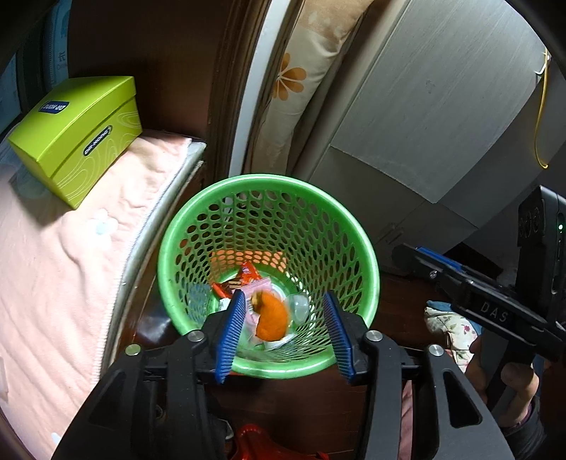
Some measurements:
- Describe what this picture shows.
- A black gripper with blue-tipped fingers is over a round green basket with holes that has a few small items in it, next to a table with a green box on a pale pink cloth.
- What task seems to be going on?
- Picking up or dropping an item in a basket
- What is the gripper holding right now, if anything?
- Nothing that can be seen
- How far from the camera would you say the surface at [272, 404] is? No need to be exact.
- Roughly 0.57 m.
